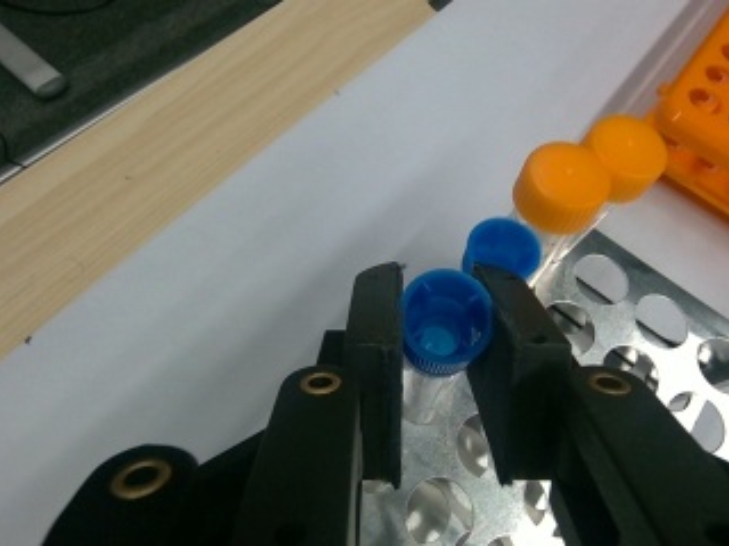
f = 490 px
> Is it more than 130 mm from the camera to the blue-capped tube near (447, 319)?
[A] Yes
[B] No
[B] No
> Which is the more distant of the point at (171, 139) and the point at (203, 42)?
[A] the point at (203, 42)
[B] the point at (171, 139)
[A] the point at (203, 42)
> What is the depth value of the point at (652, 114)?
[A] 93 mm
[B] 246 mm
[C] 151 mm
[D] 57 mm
[B] 246 mm
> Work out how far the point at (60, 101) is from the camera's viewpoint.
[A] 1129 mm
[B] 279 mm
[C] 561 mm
[A] 1129 mm
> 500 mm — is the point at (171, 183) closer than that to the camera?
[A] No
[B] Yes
[B] Yes
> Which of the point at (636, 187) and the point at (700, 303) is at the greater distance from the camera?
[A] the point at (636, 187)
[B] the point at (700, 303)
[B] the point at (700, 303)
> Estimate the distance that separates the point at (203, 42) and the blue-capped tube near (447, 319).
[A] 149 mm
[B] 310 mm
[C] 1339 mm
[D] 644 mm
[C] 1339 mm
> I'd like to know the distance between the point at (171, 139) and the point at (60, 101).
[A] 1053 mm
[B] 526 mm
[A] 1053 mm
